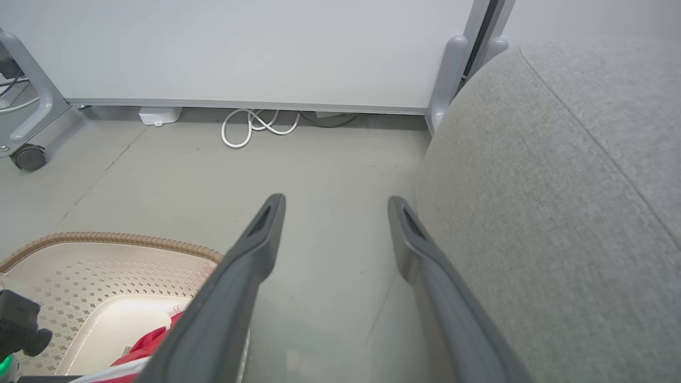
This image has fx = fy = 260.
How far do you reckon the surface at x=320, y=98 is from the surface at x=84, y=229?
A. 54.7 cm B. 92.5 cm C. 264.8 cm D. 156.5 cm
A
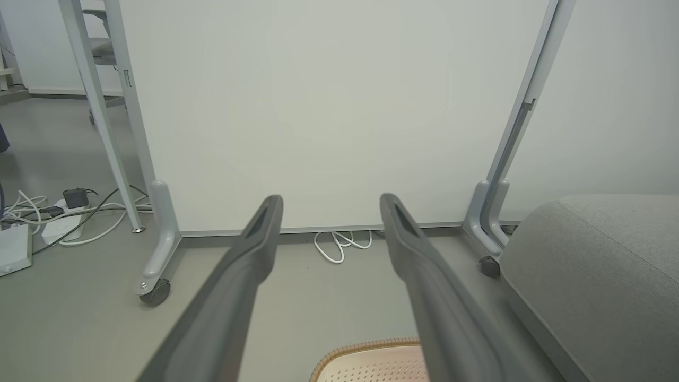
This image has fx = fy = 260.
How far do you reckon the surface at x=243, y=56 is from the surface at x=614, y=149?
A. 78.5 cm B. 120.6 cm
B
